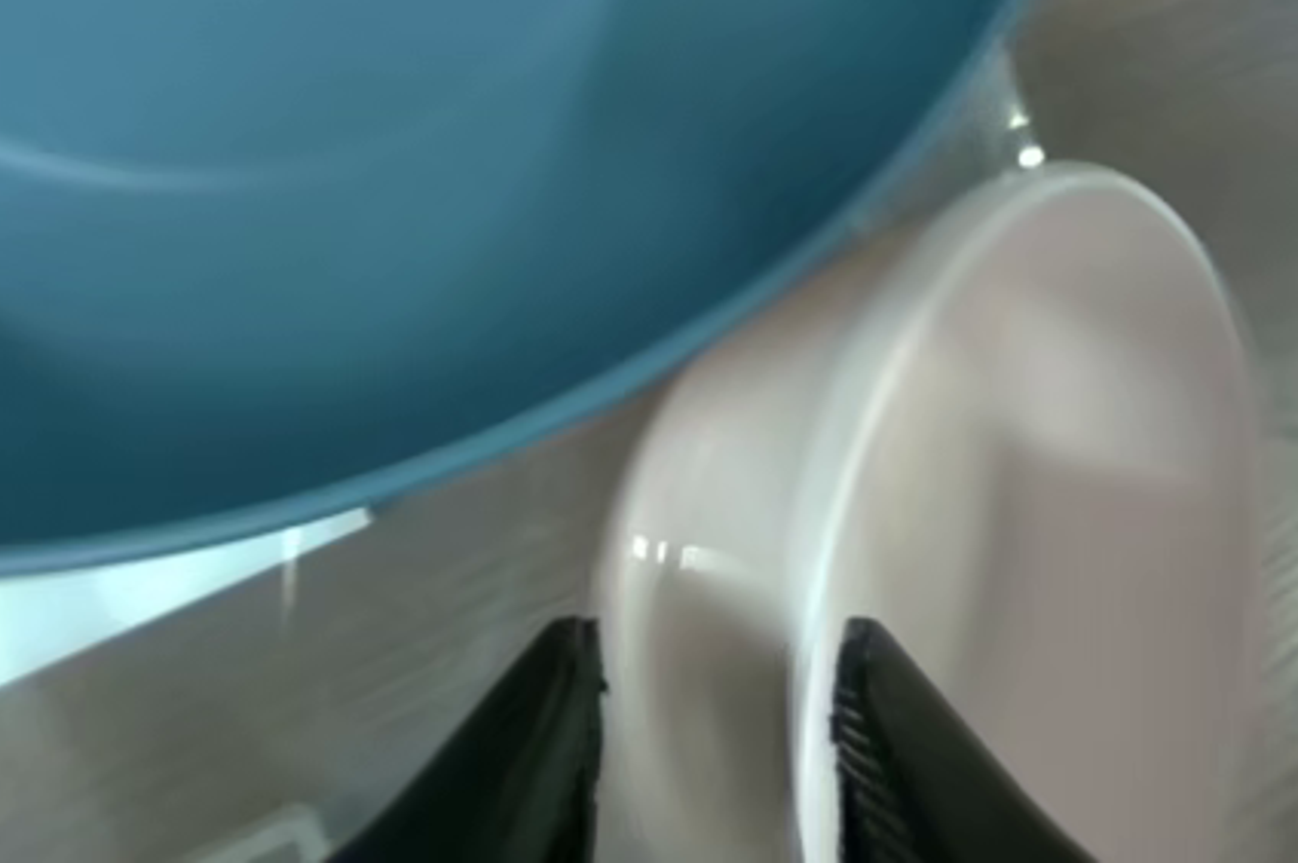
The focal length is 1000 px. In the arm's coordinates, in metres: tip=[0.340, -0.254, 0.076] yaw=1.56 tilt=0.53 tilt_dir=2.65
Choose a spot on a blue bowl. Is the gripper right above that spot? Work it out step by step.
Blue bowl: at (332, 93)
Where the gripper would land: (592, 505)
Offset right in the image: about -0.044 m
Offset up in the image: about 0.068 m
Image right, in the arm's axes = (cos(yaw), sin(yaw)) = (cos(1.56), sin(1.56)) = (0.011, 1.000)
Image up, in the arm's axes = (-sin(yaw), cos(yaw)) = (-1.000, 0.011)
Move = offset right * image right + offset up * image up = -0.044 * (0.011, 1.000) + 0.068 * (-1.000, 0.011) = (-0.068, -0.043) m
New position = tip + move = (0.340, -0.254) + (-0.068, -0.043) = (0.272, -0.297) m
Distance to move = sqrt((-0.068)^2 + (-0.043)^2) = 0.080 m
Lined up (within 0.02 m)? 0.080 >= 0.02, so no
